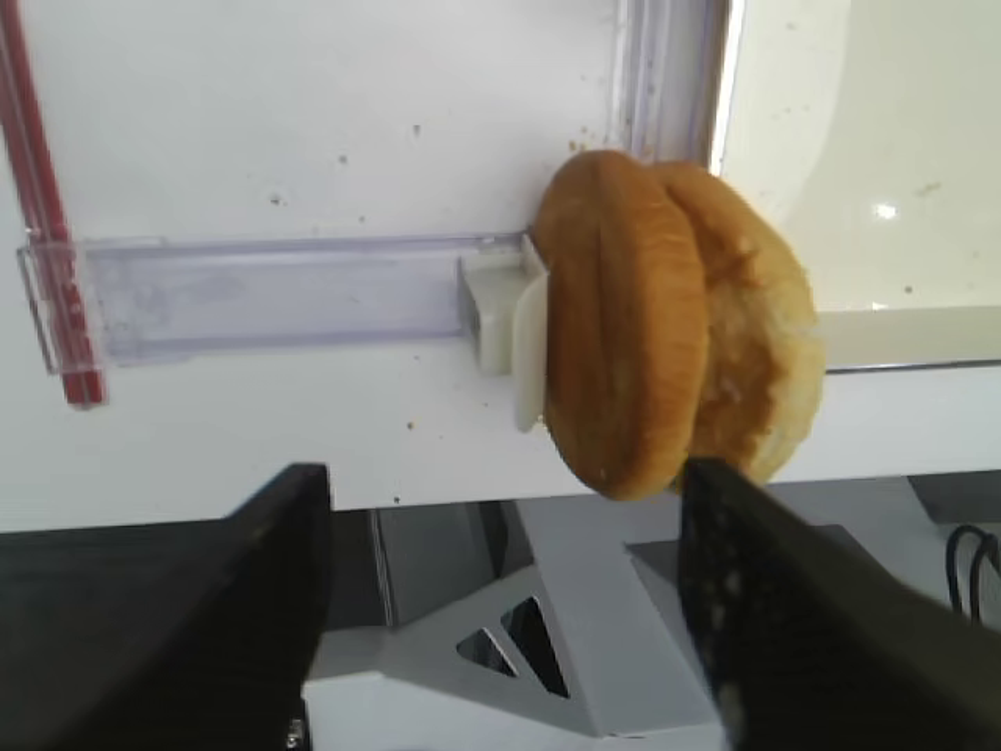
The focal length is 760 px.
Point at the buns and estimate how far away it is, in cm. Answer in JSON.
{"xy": [674, 323], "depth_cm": 15.4}
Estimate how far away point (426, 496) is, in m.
0.272
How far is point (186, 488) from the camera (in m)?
0.258
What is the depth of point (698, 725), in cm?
44.8
